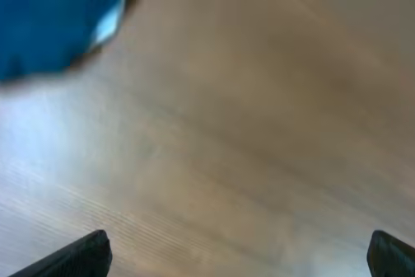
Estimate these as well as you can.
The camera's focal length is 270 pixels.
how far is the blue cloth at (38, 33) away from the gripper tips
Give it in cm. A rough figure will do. approx 24 centimeters
